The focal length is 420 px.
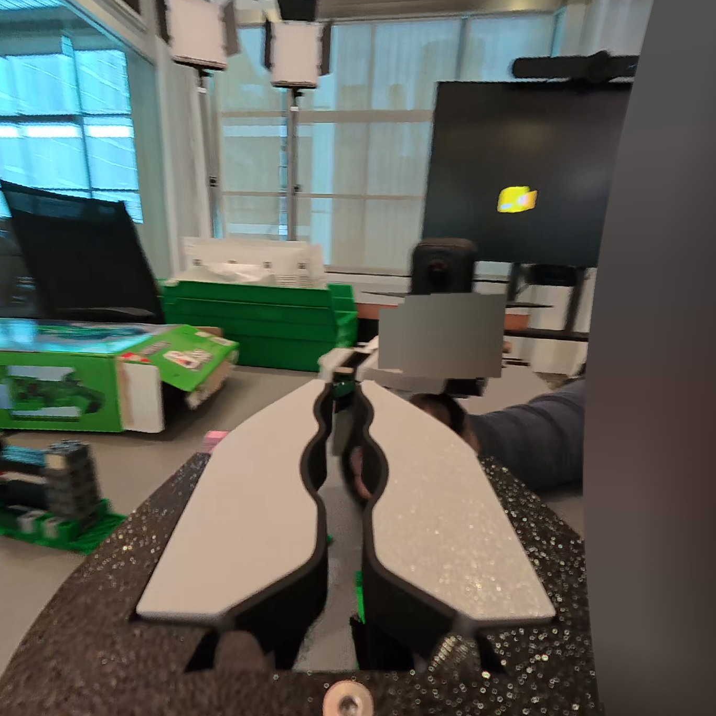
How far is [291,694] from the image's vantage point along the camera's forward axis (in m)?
0.045

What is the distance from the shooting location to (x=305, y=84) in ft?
6.605

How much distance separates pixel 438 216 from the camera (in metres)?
2.853

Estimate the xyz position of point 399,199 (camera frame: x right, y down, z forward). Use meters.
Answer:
(0.379, -1.449, 4.253)

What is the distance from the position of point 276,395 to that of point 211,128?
15.170 ft

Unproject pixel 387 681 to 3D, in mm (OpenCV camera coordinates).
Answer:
(4, 40, 47)

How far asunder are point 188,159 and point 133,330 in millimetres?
4386

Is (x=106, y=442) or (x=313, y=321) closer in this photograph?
(x=106, y=442)

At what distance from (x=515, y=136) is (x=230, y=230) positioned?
2906 mm

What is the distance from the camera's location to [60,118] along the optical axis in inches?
177.81

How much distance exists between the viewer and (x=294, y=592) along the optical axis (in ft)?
0.208

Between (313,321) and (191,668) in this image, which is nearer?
(191,668)

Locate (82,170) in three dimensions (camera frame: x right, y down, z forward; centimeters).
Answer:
(-286.1, -189.3, 458.7)

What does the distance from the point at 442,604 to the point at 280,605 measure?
2.5 centimetres

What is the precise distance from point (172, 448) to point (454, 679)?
0.371m

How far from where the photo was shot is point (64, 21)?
3.951m

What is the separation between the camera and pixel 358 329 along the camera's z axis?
0.913 meters

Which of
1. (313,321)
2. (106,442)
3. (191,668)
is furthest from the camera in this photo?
(313,321)

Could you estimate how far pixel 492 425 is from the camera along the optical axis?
1.024ft

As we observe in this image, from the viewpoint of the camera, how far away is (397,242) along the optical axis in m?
4.331

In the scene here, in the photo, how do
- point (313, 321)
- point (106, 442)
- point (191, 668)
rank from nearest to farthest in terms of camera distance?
point (191, 668) < point (106, 442) < point (313, 321)

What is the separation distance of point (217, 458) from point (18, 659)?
4.6 centimetres
